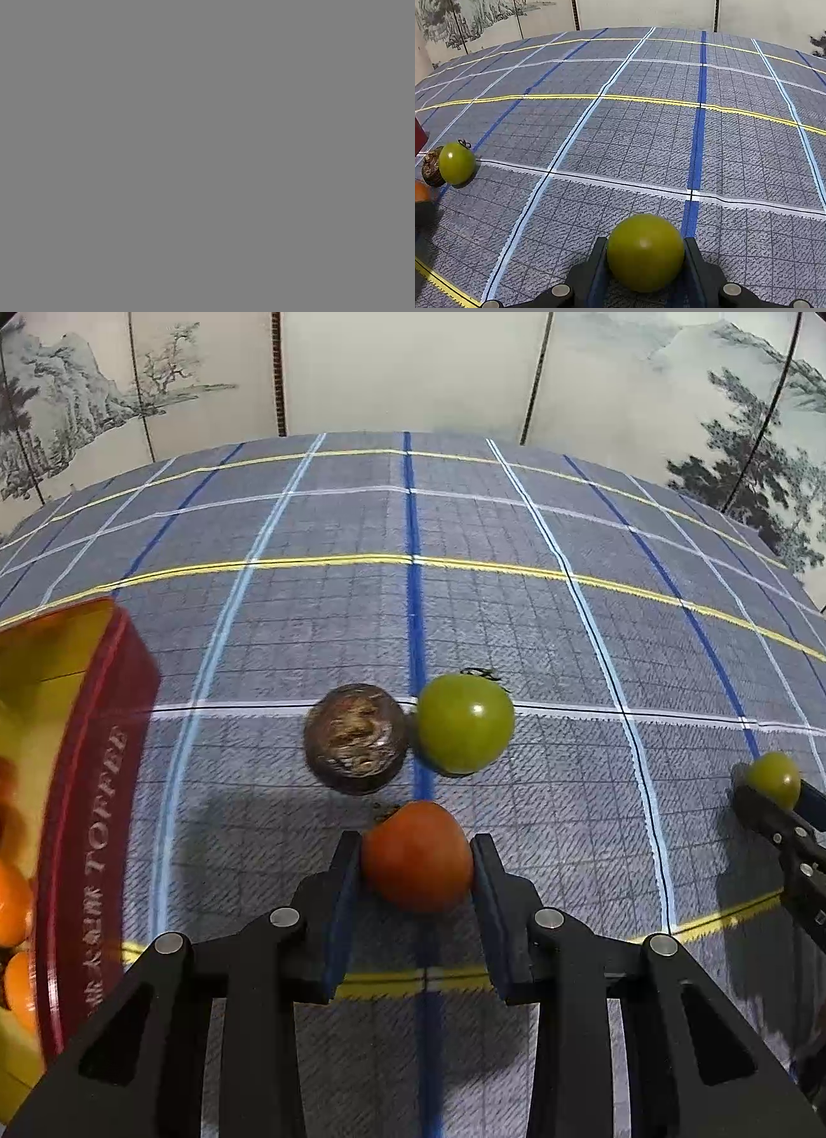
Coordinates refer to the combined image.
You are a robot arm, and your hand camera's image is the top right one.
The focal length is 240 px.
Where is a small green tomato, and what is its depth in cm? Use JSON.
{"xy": [645, 252], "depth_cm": 9.4}
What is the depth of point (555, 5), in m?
0.707
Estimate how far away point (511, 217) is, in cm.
14.4
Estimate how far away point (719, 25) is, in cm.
63.1
